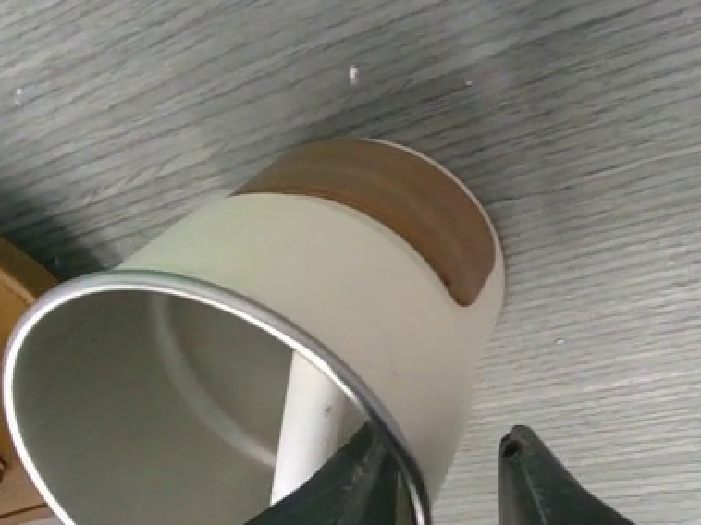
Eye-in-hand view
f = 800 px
Tell me by how much the surface at (494, 54) is farther from the camera than the white toothbrush at (315, 418). Roughly is fine. Tell me briefly. -> Depth-wise, the surface at (494, 54) exceeds the white toothbrush at (315, 418) by 0.02 m.
Tell me by how much the surface at (394, 104) is farther from the camera than the surface at (100, 283). Roughly is fine. Tell me briefly. -> Depth-wise, the surface at (394, 104) exceeds the surface at (100, 283) by 0.05 m.
Tell me by how much the surface at (444, 158) is farther from the camera than the beige cup at (333, 280). Roughly is fine. Tell me briefly. -> Depth-wise, the surface at (444, 158) exceeds the beige cup at (333, 280) by 0.05 m.
Tell me by how much the surface at (191, 444) is farther from the camera than the surface at (272, 320). Roughly is fine. Tell me briefly. -> Depth-wise, the surface at (191, 444) exceeds the surface at (272, 320) by 0.06 m.
